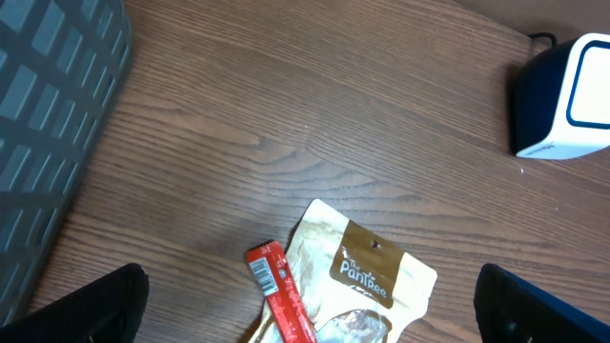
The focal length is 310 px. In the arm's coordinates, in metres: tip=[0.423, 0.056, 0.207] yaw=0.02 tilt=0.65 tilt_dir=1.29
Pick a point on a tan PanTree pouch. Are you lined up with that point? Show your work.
Tan PanTree pouch: pixel (365, 284)
Where the gripper would land if lowered vertically: (256, 240)
Gap right in the image: about 0.101 m
Gap up in the image: about -0.040 m
Image right, in the arm's axes = (cos(yaw), sin(yaw)) = (cos(0.02), sin(0.02)) = (1.000, 0.020)
Image up, in the arm's axes = (-sin(yaw), cos(yaw)) = (-0.020, 1.000)
Move = gap right * image right + gap up * image up = 0.101 * (1.000, 0.020) + (-0.040) * (-0.020, 1.000) = (0.102, -0.038) m
Goal = tip + move = (0.423, 0.056) + (0.102, -0.038) = (0.525, 0.018) m
Length of the move = sqrt(0.102^2 + (-0.038)^2) = 0.109 m
Lined up (within 0.02 m)? 0.109 >= 0.02, so no
